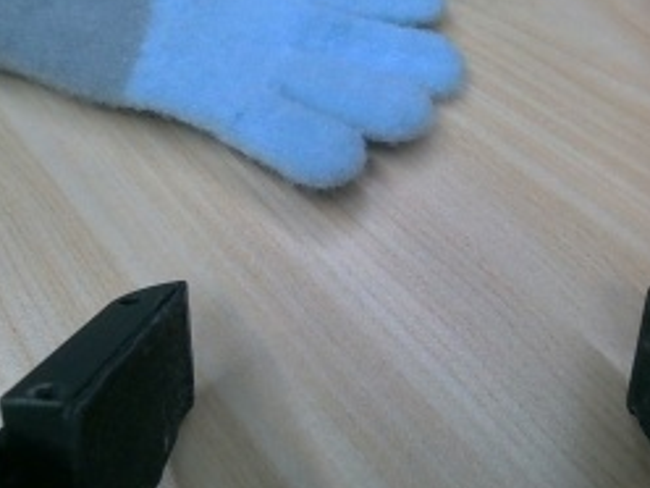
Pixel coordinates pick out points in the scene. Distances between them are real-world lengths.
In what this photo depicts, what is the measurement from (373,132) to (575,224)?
47mm

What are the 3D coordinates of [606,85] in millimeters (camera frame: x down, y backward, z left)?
(-39, -140, -70)

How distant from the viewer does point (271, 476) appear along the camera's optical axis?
9.5cm

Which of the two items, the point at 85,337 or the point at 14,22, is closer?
the point at 85,337

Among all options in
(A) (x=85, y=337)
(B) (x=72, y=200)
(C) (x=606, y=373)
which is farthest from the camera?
(B) (x=72, y=200)

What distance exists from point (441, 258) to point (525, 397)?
1.25 inches

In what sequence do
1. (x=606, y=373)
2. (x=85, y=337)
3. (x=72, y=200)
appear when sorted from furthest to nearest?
1. (x=72, y=200)
2. (x=606, y=373)
3. (x=85, y=337)

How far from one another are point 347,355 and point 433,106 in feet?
0.219

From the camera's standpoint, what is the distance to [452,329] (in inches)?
4.22

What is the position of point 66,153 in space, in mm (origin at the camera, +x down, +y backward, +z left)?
(-21, -135, 59)

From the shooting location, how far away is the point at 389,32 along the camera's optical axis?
14.0 centimetres

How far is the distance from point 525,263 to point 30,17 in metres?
0.125

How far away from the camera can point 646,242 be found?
0.377 feet

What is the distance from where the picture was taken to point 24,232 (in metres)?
0.124

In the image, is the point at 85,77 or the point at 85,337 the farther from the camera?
the point at 85,77

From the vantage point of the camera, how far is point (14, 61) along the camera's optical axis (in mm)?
138

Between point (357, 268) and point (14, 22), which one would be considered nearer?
point (357, 268)

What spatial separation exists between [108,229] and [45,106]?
0.042 m

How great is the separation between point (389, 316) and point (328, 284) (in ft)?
0.045

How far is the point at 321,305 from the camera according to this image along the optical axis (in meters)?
0.111

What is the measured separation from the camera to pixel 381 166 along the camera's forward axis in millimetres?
129

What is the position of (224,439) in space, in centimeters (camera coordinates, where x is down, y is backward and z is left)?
(3.4, -9.9, 1.7)

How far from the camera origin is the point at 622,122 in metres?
0.133
